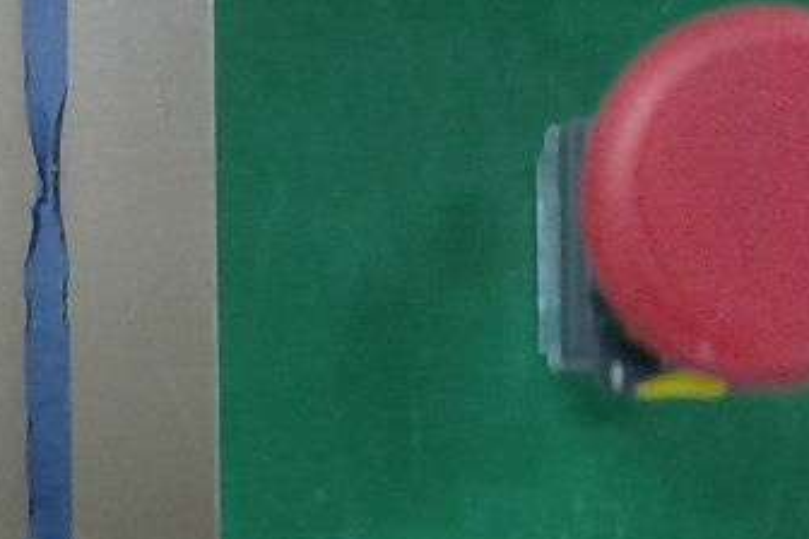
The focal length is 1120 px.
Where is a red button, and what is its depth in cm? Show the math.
Position in the image: (769, 196)
Endpoints: (766, 6), (766, 386)
Size in the image = 386 - 6 = 380 px
Real size ≈ 4.6 cm
Depth = focal length · real size / size in the image = 1120 · 4.6 / 380 = 13.6 cm
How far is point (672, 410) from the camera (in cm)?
18.5
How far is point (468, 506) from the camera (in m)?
0.184
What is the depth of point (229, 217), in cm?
18.1
